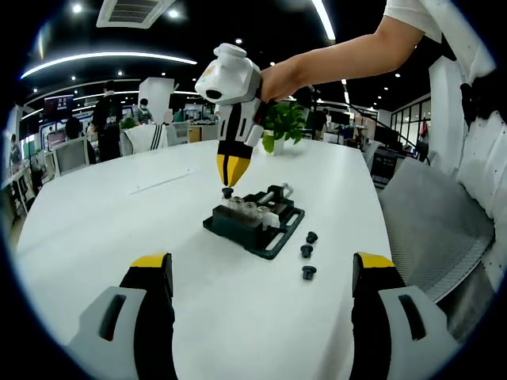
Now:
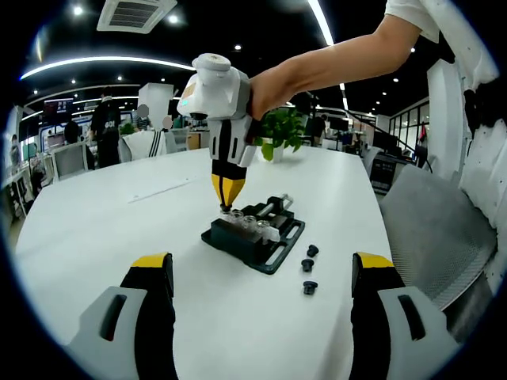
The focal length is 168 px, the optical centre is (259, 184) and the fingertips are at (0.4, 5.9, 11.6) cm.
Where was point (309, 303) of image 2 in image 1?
[308, 288]
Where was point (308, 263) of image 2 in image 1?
[307, 249]
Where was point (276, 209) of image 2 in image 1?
[277, 197]
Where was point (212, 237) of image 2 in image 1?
[214, 223]
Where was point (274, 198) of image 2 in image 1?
[274, 186]
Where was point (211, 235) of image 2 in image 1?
[213, 222]
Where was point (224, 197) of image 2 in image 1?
[228, 177]
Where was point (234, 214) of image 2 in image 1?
[235, 201]
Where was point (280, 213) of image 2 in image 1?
[280, 201]
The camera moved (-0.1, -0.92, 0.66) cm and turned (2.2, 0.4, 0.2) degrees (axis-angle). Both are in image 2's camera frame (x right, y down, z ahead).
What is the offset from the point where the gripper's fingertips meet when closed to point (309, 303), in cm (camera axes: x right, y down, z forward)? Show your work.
Match in image 1: (308, 288)
Lens distortion: too large to triangulate
Depth ≈ 15.8 cm
Right of the camera ≈ 6.0 cm
Down from the camera ≈ 14.2 cm
Offset = (right, down, depth) - fingertips = (6.0, 14.2, 15.8) - (0.4, 5.9, 11.6) = (5.6, 8.3, 4.2) cm
If I closed now, would that point be between the fingertips? no
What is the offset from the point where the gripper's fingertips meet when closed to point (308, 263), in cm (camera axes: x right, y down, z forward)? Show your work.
Match in image 1: (307, 249)
Lens distortion: too large to triangulate
Depth ≈ 21.0 cm
Right of the camera ≈ 6.9 cm
Down from the camera ≈ 11.0 cm
Offset = (right, down, depth) - fingertips = (6.9, 11.0, 21.0) - (0.4, 5.9, 11.6) = (6.5, 5.1, 9.4) cm
If I closed now, would that point be between the fingertips? no
